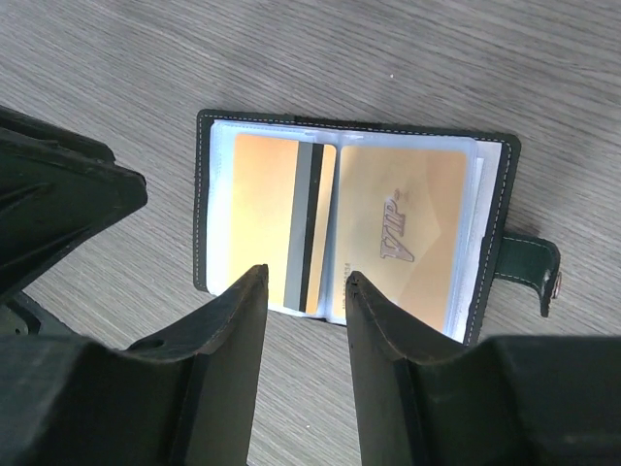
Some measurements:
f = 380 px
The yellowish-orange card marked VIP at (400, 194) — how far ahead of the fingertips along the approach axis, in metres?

I'd say 0.039 metres.

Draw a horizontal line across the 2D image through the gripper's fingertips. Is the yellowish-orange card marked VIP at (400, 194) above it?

Yes.

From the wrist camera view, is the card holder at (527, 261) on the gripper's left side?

No

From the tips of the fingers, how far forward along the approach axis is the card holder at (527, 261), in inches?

Roughly 0.5 inches.

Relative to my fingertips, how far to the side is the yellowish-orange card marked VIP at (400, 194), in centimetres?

Estimate: 4.2 centimetres right.

